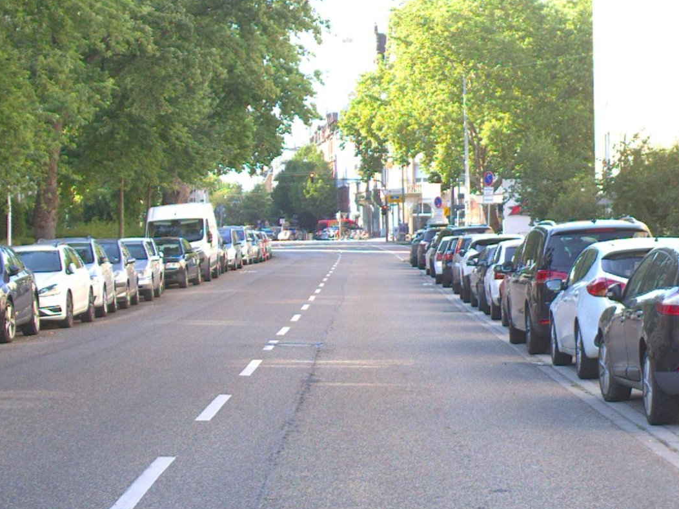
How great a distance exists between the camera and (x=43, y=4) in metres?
45.7

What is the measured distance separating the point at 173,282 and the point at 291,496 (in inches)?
1557

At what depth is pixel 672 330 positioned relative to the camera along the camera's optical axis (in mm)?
17434

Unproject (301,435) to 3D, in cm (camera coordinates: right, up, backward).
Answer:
(-29, -137, -1689)

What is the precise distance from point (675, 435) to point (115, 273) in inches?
1040

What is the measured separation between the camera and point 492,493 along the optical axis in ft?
43.2

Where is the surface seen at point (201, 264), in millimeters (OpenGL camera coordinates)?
(-3883, -265, -62273)

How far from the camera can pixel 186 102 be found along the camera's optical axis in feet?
252

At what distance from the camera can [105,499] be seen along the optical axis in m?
12.7

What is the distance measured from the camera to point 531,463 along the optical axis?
1499cm

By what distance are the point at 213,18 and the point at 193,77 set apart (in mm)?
4611

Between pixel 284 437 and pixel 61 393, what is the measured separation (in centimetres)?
465

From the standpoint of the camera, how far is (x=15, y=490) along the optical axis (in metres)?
13.2

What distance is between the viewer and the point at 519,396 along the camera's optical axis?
840 inches

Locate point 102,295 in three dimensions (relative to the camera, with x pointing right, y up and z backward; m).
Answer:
(-4.15, -0.71, -38.93)

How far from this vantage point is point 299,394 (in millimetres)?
21370
